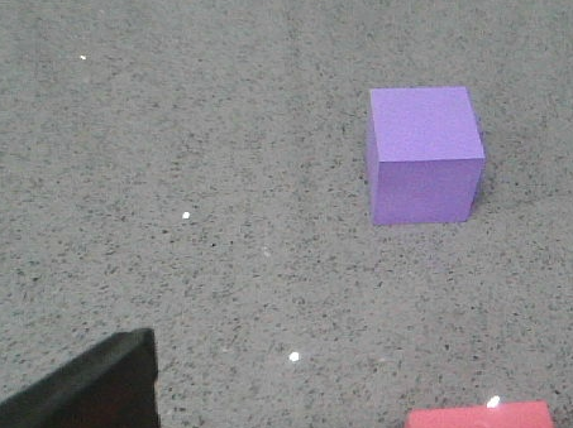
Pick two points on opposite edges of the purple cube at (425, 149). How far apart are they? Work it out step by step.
Real size ≈ 8.3 cm
Endpoints: (424, 88), (428, 223)
Apparent size = √((428 - 424)² + (223 - 88)²) = 135 px
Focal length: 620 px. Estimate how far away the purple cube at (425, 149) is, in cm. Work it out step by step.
Depth = focal length · real size / apparent size = 620 · 8.3 / 135 = 38.1 cm
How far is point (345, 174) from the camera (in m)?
0.416
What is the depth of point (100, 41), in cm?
48.7
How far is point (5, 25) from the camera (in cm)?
49.1
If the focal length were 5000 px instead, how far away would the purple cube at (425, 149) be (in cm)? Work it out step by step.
Depth = focal length · real size / apparent size = 5000 · 8.3 / 135 = 307.4 cm
